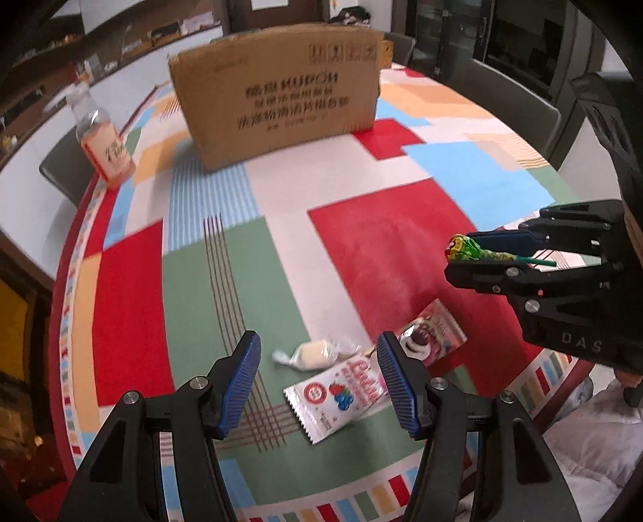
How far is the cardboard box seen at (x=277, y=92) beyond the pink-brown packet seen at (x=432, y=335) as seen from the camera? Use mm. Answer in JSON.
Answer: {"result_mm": 56}
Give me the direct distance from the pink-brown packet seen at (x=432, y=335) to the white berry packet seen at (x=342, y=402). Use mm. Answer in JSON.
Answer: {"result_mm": 73}
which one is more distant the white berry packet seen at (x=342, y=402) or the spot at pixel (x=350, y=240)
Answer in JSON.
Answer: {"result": "spot at pixel (x=350, y=240)"}
